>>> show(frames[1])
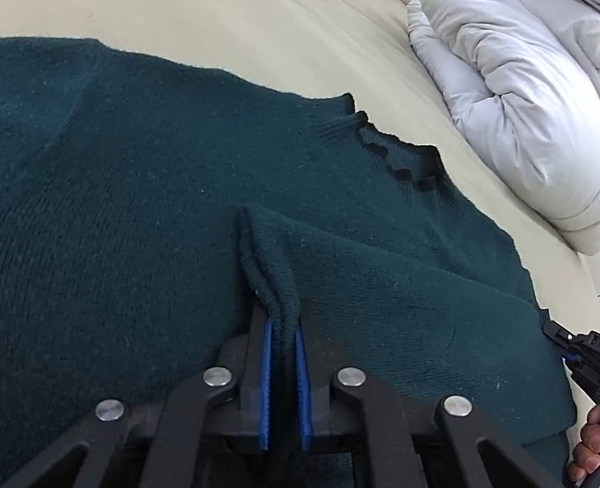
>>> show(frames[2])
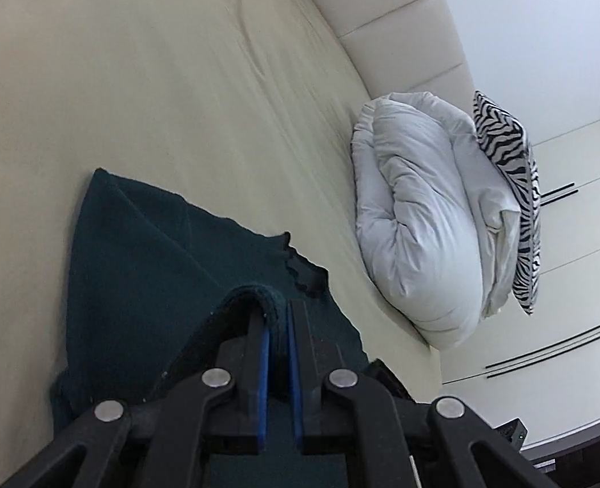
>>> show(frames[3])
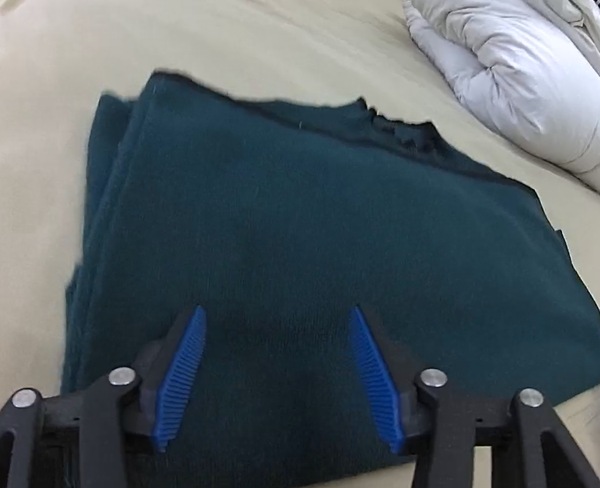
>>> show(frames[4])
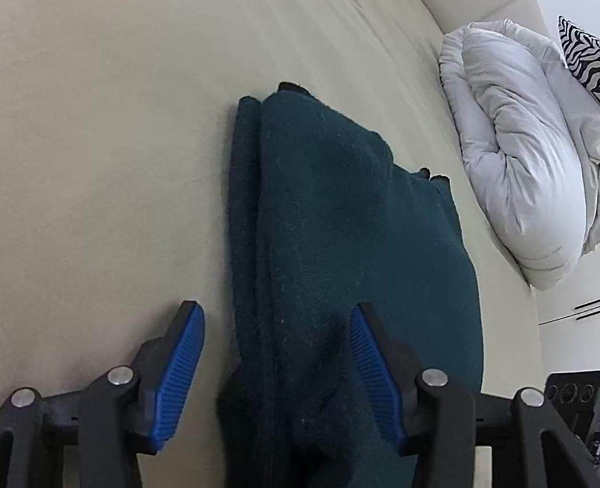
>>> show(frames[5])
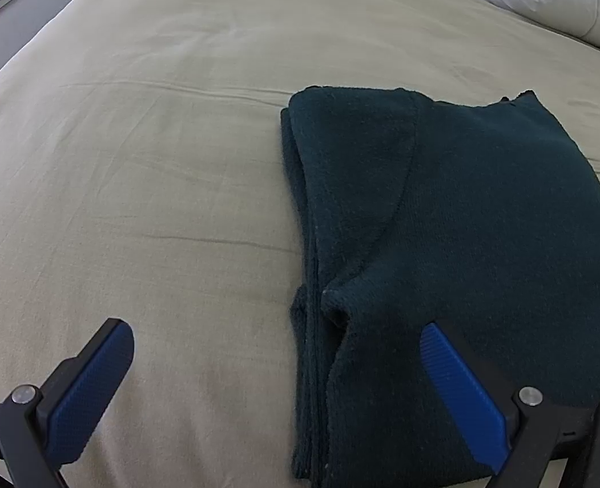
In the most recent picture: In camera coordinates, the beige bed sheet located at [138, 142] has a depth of 24.1 cm.
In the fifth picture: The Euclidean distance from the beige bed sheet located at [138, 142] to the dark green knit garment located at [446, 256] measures 22.9 cm.
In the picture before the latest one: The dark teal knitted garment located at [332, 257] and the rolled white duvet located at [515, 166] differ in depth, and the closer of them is the dark teal knitted garment.
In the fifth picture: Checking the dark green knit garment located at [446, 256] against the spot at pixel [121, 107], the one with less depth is the dark green knit garment located at [446, 256].
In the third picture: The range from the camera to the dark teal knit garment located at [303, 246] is 18.0 cm.
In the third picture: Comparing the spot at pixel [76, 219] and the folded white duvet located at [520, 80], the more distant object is the folded white duvet located at [520, 80].
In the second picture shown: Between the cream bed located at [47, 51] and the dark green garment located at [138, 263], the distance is 16.6 cm.
